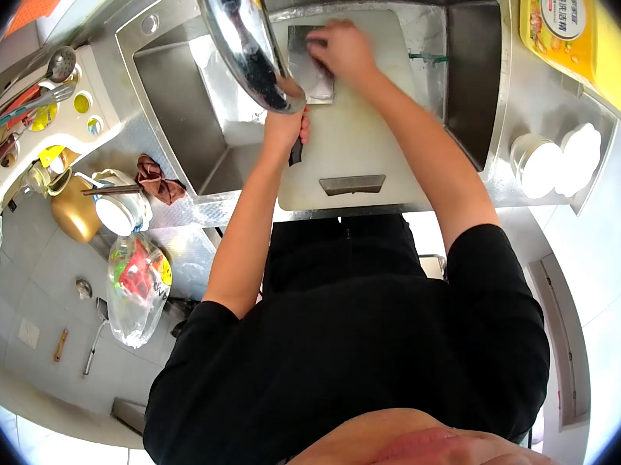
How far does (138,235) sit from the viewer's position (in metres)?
0.60

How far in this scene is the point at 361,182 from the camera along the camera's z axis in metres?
0.44

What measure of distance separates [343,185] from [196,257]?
52.0cm

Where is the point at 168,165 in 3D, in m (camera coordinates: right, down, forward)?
(-0.309, -0.144, 0.442)

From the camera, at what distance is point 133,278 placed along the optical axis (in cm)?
56.2

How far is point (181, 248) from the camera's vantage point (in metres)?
0.67

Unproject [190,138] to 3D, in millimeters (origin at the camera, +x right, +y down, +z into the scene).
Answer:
(-273, -213, 467)

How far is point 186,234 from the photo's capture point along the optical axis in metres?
0.61

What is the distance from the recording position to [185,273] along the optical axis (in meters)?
0.79

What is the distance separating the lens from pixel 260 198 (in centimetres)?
36.1

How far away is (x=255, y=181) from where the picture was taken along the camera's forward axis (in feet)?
1.17

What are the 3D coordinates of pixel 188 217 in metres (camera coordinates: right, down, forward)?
(-0.317, -0.039, 0.562)

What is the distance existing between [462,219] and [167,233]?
2.397 feet

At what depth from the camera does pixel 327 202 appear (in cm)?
45.8
